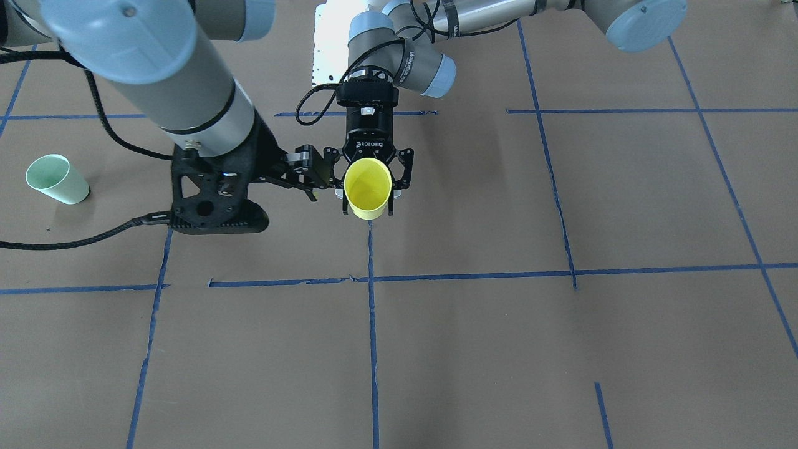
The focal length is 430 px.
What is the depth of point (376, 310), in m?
0.81
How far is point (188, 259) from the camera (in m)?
0.84
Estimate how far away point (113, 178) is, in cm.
89.6
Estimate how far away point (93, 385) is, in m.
0.74
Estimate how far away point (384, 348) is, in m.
0.78
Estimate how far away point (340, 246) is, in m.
0.86
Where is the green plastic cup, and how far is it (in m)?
(53, 174), 0.835 m
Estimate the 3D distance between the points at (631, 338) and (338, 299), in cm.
55.6
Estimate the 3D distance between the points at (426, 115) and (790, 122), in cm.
88.7
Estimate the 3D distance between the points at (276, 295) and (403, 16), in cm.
57.3
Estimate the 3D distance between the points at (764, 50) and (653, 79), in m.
0.34
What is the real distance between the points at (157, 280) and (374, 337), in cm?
42.7
